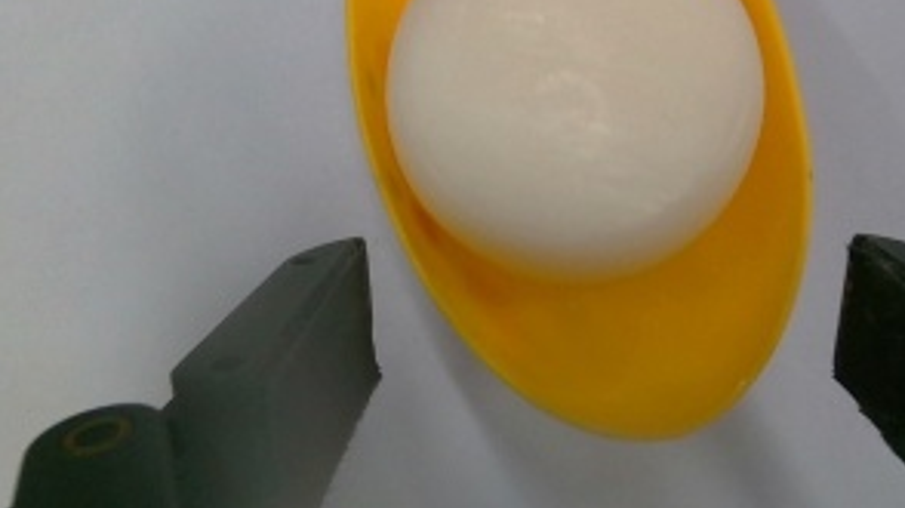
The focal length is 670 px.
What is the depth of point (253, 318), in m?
0.07
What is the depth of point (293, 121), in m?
0.18
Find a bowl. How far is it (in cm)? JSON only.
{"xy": [666, 361], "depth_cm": 11.3}
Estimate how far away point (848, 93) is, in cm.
16.9
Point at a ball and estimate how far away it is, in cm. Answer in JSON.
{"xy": [577, 84], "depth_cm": 10.1}
